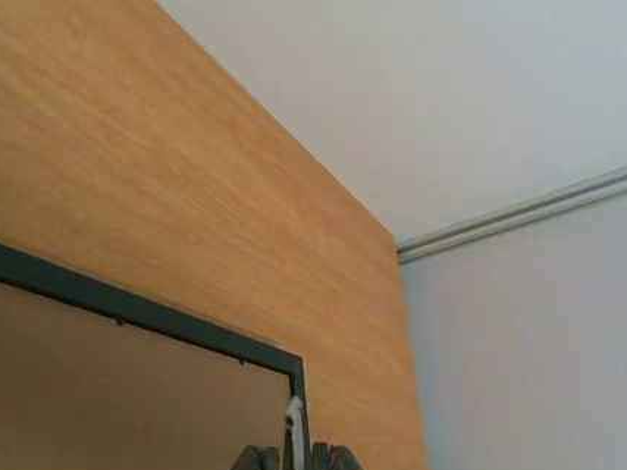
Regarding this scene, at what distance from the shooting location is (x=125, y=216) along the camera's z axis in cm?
41.1

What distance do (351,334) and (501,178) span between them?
32.4 cm

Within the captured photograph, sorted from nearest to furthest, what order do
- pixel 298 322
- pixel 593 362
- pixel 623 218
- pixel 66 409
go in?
pixel 66 409
pixel 298 322
pixel 593 362
pixel 623 218

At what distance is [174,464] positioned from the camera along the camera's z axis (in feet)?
1.130

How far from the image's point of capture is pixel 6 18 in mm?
377

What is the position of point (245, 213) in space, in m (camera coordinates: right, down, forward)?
(-0.066, -0.020, 0.561)

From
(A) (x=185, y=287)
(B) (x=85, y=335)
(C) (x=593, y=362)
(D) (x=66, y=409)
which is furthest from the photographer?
(C) (x=593, y=362)

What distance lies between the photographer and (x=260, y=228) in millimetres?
574

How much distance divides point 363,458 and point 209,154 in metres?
0.355

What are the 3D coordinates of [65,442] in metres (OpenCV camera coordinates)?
(-0.129, 0.108, 0.286)

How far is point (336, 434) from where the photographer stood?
0.578 m

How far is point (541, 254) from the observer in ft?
2.803

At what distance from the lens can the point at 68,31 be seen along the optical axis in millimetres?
426

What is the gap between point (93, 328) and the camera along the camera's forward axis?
0.327 m

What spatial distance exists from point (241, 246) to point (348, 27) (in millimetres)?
245

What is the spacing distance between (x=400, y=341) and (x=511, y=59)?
39.3 centimetres

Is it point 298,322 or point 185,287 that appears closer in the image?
point 185,287

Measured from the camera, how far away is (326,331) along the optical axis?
62.7cm

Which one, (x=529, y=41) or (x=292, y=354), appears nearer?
(x=292, y=354)

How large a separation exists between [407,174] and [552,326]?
29.3 centimetres

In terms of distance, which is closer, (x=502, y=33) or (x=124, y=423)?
(x=124, y=423)

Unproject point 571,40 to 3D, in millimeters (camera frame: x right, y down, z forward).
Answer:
(267, -200, 617)

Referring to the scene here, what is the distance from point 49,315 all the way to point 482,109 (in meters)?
0.558
